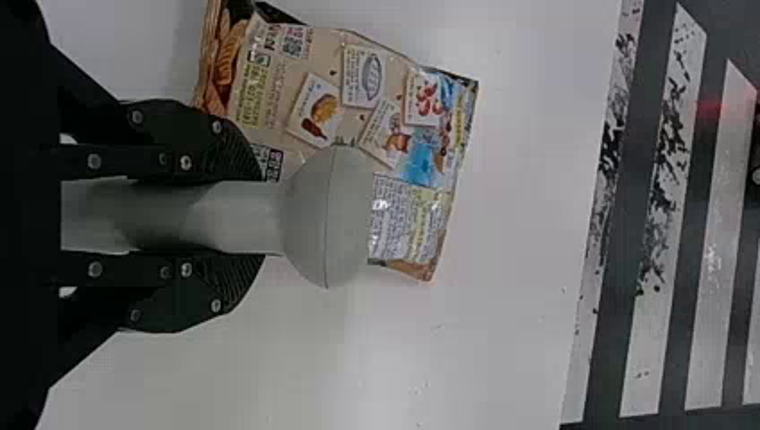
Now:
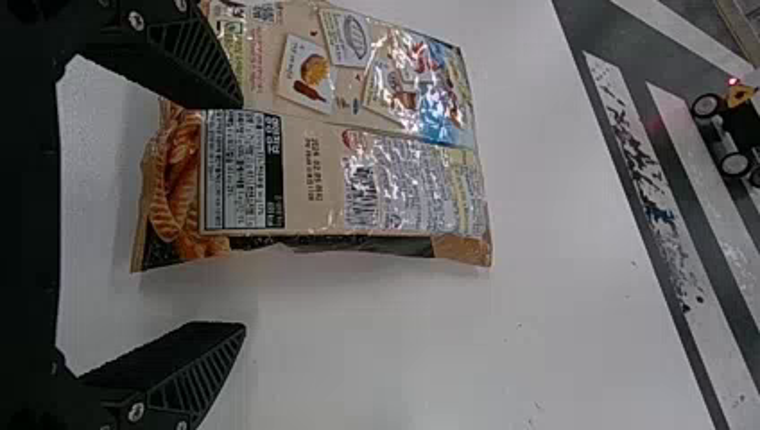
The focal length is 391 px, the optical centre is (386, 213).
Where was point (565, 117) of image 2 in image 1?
[568, 144]
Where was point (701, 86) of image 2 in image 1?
out of view
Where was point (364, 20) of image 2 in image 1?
[386, 59]
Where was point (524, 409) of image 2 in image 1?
[414, 384]
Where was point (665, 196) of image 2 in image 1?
[678, 187]
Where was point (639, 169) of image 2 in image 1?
[666, 153]
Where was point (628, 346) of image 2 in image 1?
[521, 355]
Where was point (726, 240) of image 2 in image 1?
[712, 245]
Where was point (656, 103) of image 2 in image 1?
[725, 88]
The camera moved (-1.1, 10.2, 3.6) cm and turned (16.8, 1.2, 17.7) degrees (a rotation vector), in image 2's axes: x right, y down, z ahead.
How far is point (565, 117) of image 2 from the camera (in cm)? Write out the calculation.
In image 1: (568, 144)
Lens distortion: small
Corrected for the turn = (568, 144) rotated by (-16.8, -1.2, -17.7) degrees = (542, 209)
Parallax in y = 209 − 117 = 92 px
Pixels from centre = 209 − 213 = -4 px
Depth = (focal length × move down − pixels from centre × move ahead) / parallax = (391 × 10.2 − (-4) × 3.6) / 92 = (3988.2 − (-14.4)) / 92 = 4002.6 / 92 = 43.5 cm
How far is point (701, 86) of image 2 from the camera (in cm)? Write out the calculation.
In image 1: out of view, so can't triangulate
Depth ≈ 347.2 cm
